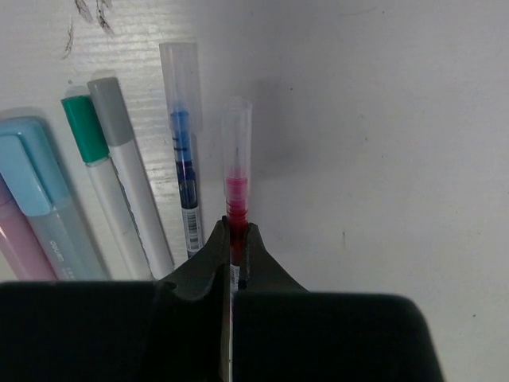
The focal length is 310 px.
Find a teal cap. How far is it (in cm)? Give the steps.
Pixel: (83, 127)
Edge pixels: (74, 96), (97, 160)
Apparent span = sqrt((97 - 74)^2 + (160 - 96)^2) = 68 px
True span: about 3.1 cm
Depth = focal length * true span / apparent span = 310 * 3.1 / 68 = 14.1 cm
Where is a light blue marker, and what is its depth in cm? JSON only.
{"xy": [35, 195], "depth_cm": 15.2}
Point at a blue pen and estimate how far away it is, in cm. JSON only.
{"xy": [187, 171], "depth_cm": 16.6}
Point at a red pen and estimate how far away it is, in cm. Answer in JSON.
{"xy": [236, 197], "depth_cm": 13.0}
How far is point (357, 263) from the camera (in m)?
0.22
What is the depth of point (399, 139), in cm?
18.3
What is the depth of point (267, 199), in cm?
18.9
